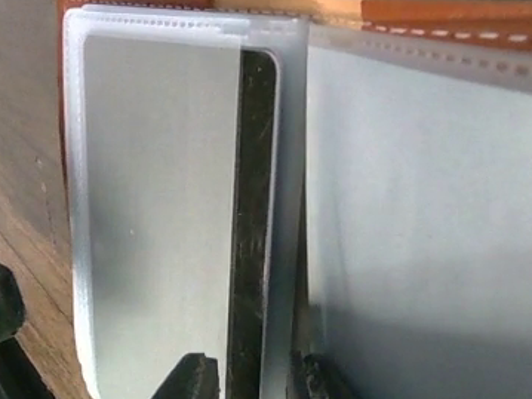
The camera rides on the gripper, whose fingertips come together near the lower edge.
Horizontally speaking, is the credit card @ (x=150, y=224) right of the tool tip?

No.

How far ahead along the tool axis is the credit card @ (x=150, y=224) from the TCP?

About 2.3 cm.

